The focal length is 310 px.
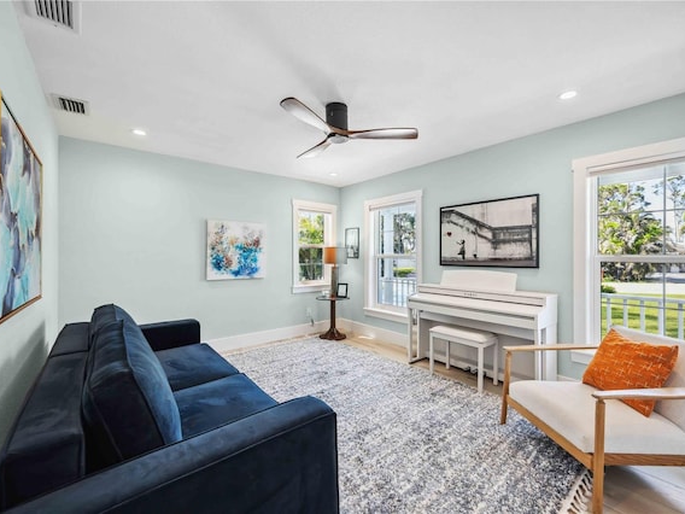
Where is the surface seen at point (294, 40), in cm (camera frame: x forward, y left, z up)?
(175, 26, 121)

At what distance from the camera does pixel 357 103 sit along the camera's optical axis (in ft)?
7.96

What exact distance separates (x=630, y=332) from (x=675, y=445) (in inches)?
27.7

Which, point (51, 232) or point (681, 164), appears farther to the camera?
point (51, 232)

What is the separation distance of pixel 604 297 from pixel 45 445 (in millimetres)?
3561

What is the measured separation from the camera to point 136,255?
142 inches

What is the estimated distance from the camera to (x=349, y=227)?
516 centimetres

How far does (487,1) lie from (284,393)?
3.07m

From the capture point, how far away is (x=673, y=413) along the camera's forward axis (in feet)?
5.24

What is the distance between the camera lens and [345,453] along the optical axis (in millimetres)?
2010

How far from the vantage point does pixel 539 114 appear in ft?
8.39

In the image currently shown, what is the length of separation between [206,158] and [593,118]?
4.04m

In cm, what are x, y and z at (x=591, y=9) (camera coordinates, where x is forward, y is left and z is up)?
(148, -122, 121)

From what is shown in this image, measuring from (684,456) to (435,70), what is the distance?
2.51 metres

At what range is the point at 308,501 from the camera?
114 centimetres

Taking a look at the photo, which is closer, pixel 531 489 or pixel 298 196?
pixel 531 489

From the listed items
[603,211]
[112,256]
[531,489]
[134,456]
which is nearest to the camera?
[134,456]

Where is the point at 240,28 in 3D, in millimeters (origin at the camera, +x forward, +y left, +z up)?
(1676, 537, 1214)

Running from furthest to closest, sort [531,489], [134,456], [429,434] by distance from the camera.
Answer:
[429,434] > [531,489] > [134,456]

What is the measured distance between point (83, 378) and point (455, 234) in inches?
135

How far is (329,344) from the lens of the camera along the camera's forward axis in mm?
4392

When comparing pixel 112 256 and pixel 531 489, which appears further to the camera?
pixel 112 256

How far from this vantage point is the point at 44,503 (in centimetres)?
75
